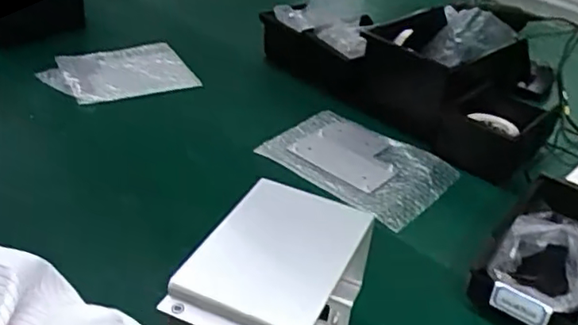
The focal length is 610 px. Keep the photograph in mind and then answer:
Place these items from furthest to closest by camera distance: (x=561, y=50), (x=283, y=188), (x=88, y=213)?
(x=561, y=50)
(x=88, y=213)
(x=283, y=188)

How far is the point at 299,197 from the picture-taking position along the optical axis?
0.50 m

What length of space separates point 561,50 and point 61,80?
903 mm

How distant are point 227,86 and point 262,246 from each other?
2.046 feet

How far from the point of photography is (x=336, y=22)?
0.83 m

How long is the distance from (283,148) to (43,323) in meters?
0.47

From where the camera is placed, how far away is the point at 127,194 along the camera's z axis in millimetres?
733

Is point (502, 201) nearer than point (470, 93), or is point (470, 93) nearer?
point (502, 201)

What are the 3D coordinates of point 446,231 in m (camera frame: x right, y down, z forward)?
(0.171, 0.074, 0.660)

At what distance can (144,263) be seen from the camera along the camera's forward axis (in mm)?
698

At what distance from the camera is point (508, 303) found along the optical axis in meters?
0.56

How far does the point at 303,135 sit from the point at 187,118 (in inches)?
6.22

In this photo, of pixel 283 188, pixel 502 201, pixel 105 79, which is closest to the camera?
pixel 283 188

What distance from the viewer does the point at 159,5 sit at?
1174 millimetres

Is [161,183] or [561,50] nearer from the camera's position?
[161,183]

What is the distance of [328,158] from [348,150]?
1.51 inches

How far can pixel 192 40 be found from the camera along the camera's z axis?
1118 millimetres

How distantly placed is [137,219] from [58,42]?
391 mm

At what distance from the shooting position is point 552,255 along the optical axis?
24.22 inches

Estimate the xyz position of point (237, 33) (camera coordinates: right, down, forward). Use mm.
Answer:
(-85, -214, 1009)

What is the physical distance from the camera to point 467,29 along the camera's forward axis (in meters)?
0.87

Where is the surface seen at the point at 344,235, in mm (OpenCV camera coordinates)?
(44, 57, 474)

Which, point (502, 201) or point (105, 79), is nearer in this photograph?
point (502, 201)
